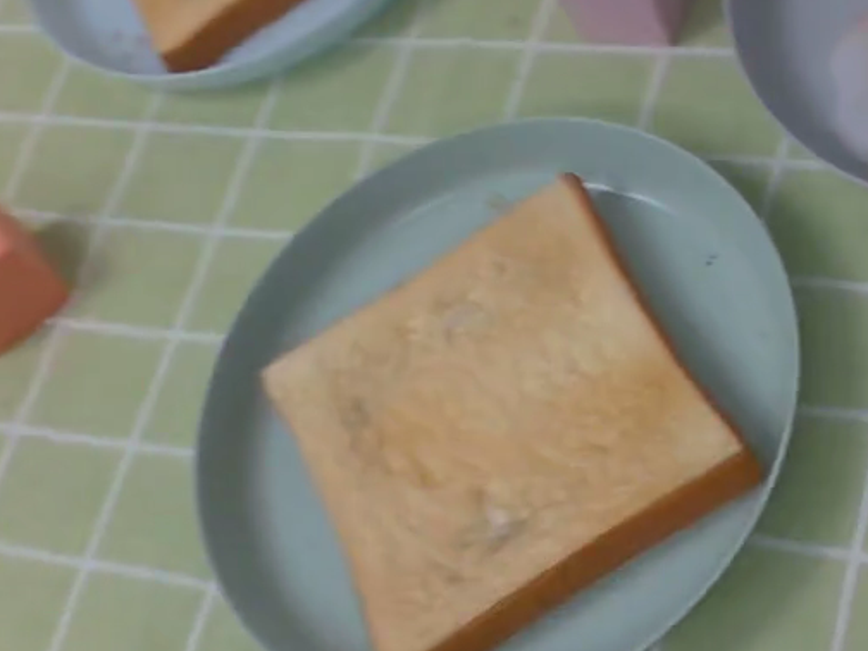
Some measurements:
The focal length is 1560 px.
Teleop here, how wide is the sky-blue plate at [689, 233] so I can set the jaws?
Approx. 189 mm.
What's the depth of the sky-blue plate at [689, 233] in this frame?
Approx. 466 mm.
